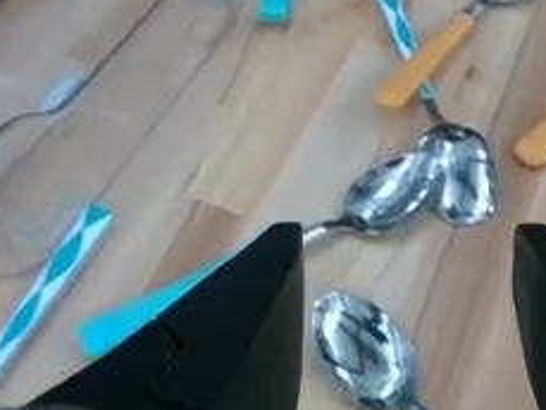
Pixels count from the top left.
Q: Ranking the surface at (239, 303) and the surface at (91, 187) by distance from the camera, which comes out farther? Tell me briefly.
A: Farther: the surface at (91, 187)
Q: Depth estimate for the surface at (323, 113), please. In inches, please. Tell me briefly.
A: Roughly 17.4 inches.
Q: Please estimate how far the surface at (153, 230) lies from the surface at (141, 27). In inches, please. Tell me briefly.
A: My estimate is 6.0 inches.
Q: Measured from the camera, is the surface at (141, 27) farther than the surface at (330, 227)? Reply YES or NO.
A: YES
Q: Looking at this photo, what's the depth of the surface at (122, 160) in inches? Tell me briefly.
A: Looks like 16.7 inches.
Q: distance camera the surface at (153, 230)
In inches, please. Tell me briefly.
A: The depth is 15.7 inches.
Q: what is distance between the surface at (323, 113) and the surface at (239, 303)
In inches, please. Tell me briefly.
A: Straight line: 14.5 inches.
